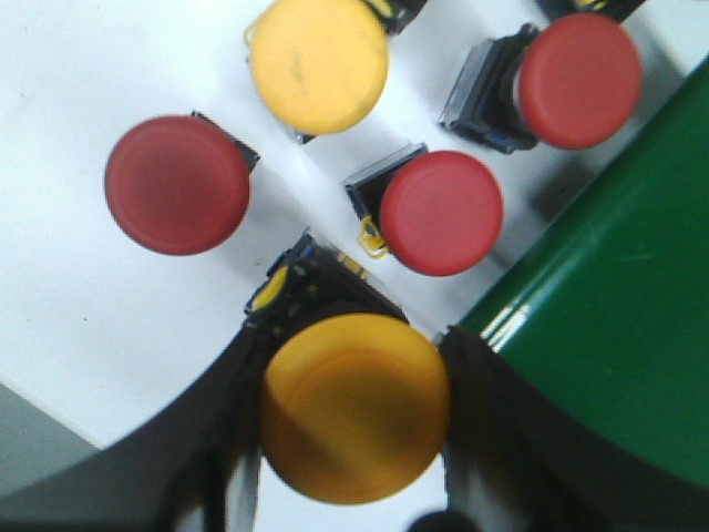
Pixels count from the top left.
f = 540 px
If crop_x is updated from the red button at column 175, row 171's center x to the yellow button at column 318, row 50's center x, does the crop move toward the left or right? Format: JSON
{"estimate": "right"}
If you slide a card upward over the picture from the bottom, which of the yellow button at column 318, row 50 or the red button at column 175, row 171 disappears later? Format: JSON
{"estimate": "the yellow button"}
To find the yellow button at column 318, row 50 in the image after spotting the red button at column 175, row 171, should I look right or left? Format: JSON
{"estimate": "right"}
